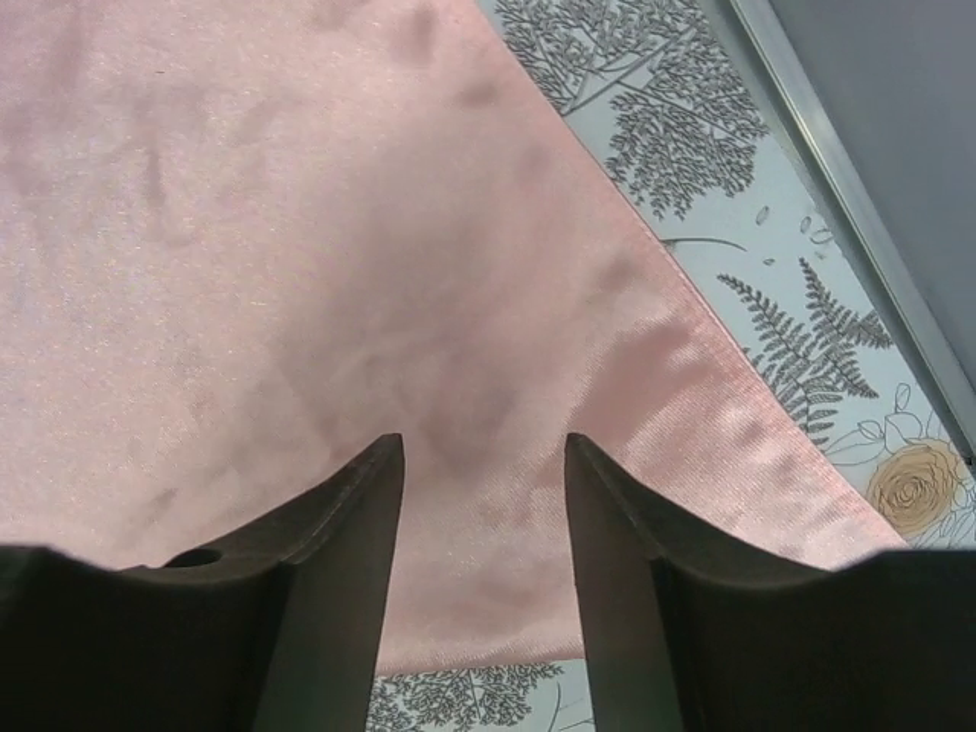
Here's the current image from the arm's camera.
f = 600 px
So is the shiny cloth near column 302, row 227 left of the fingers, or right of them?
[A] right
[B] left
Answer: B
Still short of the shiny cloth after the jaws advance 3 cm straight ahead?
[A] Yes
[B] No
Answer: A
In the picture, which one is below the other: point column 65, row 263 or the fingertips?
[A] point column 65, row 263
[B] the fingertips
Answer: B
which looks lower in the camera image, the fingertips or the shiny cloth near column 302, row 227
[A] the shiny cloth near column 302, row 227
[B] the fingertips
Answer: B
